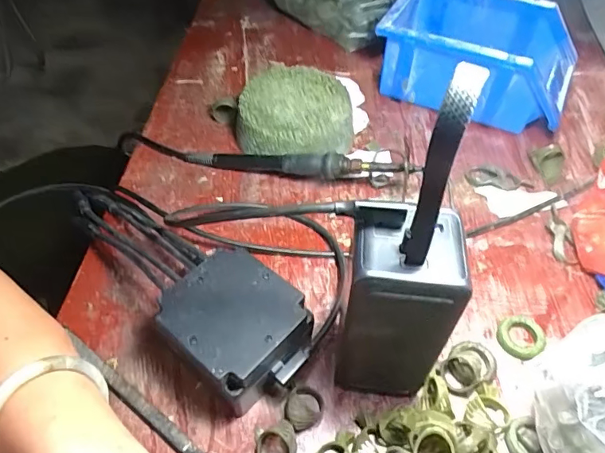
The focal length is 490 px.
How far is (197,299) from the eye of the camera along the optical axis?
30.6cm

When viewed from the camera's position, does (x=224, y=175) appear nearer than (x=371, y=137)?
Yes

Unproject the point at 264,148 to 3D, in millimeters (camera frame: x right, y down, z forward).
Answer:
(-34, -71, 437)

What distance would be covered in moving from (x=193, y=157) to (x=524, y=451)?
1.120ft

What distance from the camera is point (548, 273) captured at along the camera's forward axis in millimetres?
387

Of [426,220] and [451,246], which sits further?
[451,246]

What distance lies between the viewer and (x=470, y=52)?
1.465 ft

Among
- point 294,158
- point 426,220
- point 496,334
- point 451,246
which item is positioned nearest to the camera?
point 426,220

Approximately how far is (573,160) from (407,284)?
0.336 metres

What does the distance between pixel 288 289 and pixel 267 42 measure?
384 millimetres

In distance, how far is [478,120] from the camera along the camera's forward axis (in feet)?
1.586

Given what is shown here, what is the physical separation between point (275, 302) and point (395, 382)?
0.088m

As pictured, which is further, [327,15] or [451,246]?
[327,15]

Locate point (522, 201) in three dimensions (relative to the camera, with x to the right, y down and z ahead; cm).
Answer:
(19.1, -2.2, 43.4)

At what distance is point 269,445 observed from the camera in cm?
29.5

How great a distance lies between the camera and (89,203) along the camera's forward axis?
0.409m

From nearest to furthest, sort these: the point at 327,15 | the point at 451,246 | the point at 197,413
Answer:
the point at 451,246
the point at 197,413
the point at 327,15

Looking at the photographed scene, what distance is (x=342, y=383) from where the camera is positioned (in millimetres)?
318

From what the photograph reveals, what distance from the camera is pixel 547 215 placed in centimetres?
42.2

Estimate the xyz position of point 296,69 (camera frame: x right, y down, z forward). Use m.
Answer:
(-0.006, -0.152, 0.470)

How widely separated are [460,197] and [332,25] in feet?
0.935

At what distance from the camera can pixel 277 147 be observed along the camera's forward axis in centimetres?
43.5

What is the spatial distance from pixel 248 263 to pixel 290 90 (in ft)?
0.667
